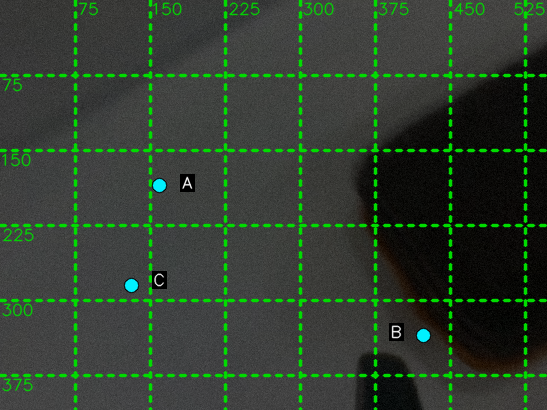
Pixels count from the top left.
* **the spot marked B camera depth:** 0.648 m
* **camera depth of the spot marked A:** 0.748 m
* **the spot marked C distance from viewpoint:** 0.708 m
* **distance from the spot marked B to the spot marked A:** 0.307 m
